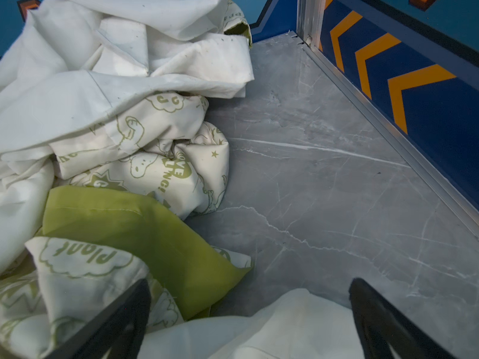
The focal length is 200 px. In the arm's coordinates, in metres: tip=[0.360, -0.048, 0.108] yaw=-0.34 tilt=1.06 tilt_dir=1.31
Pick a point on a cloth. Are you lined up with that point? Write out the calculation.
Cloth: pixel (37, 307)
Spot straight below the gripper: (263, 302)
Error right in the image ~ -0.101 m
Error up in the image ~ -0.006 m
Image right, in the arm's axes = (cos(yaw), sin(yaw)) = (cos(-0.34), sin(-0.34)) = (0.943, -0.333)
Image up, in the arm's axes = (-sin(yaw), cos(yaw)) = (0.333, 0.943)
Move = error right * image right + error up * image up = -0.101 * (0.943, -0.333) + (-0.006) * (0.333, 0.943) = (-0.097, 0.028) m
Goal = tip + move = (0.360, -0.048) + (-0.097, 0.028) = (0.263, -0.020) m
Distance to move = sqrt((-0.097)**2 + 0.028**2) = 0.101 m
Lined up (within 0.02 m)? 0.101 >= 0.02, so no
